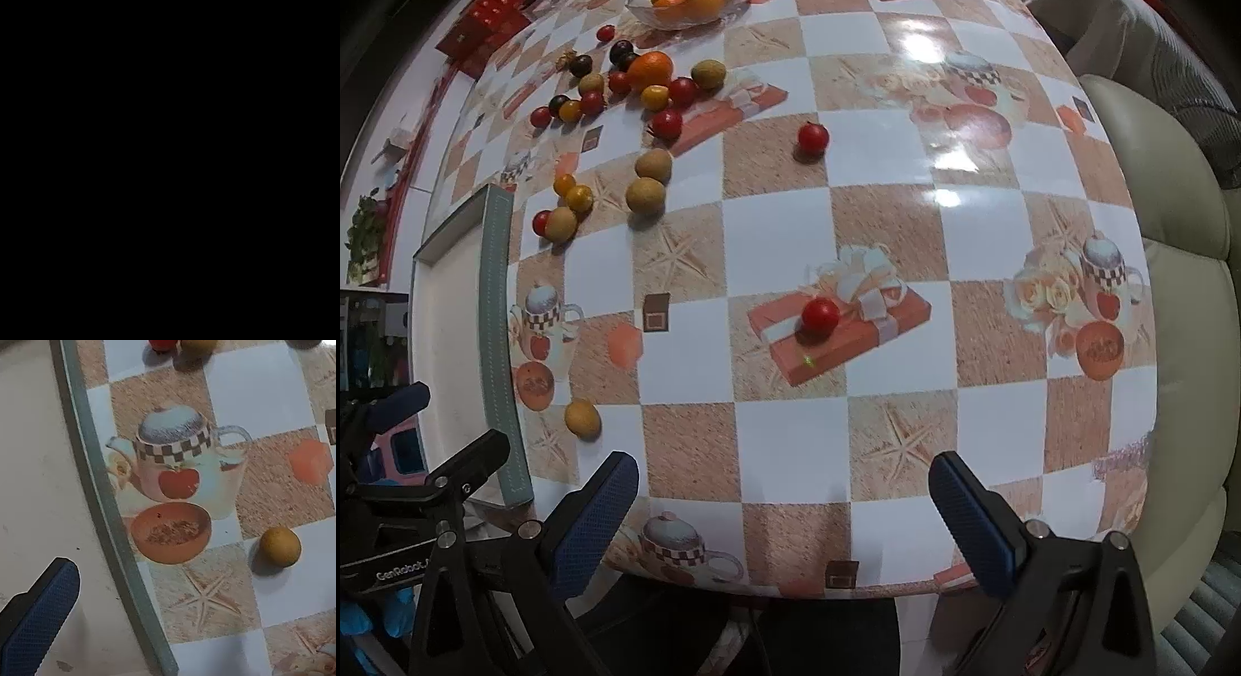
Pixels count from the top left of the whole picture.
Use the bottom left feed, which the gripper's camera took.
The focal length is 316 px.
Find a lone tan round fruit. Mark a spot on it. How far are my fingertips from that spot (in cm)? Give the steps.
Where the fingertips would meet: pixel (208, 552), depth: about 13.1 cm
Lone tan round fruit: pixel (280, 543), depth: about 18.1 cm
Ahead = object depth - fingertip depth = 18.1 - 13.1 = 5.0 cm
Right of the fingertips: about 4.3 cm
Down from the fingertips: about 0.9 cm
Distance = sqrt(ahead^2 + right^2 + down^2) = sqrt(5.0^2 + 4.3^2 + 0.9^2) = 6.7 cm
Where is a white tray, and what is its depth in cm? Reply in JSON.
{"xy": [1, 488], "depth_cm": 20.4}
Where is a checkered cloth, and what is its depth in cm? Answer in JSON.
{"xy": [272, 387], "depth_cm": 20.6}
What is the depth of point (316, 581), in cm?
20.0
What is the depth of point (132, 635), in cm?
19.5
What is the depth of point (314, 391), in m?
0.205
